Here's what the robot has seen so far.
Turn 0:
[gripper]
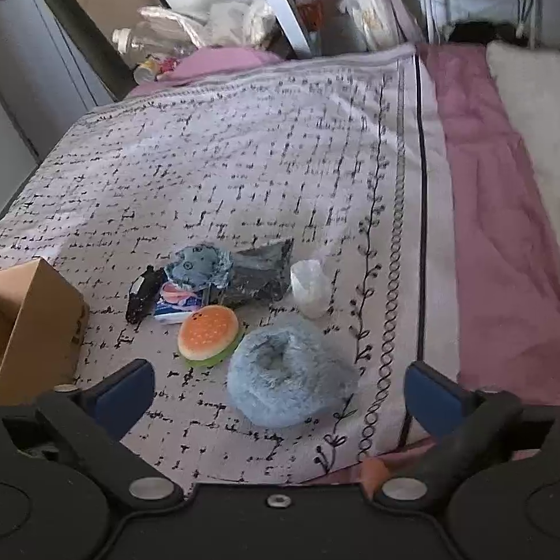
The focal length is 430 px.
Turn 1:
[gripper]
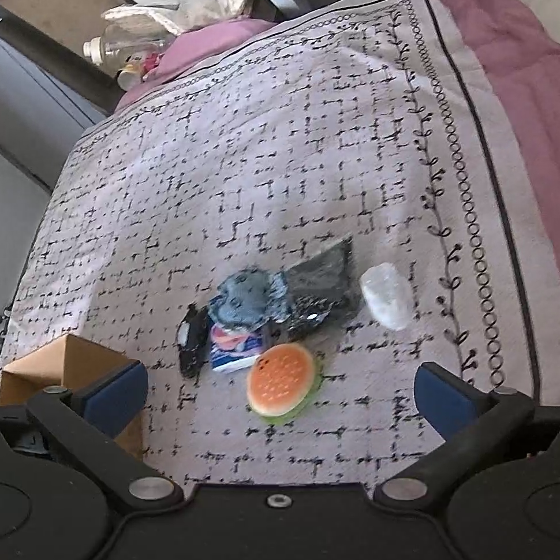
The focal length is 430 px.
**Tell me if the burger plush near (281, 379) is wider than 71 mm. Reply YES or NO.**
NO

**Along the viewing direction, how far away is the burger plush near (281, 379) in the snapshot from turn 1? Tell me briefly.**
The burger plush near (281, 379) in the snapshot from turn 1 sits about 309 mm away.

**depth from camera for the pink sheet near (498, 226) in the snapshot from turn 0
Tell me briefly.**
Roughly 381 mm.

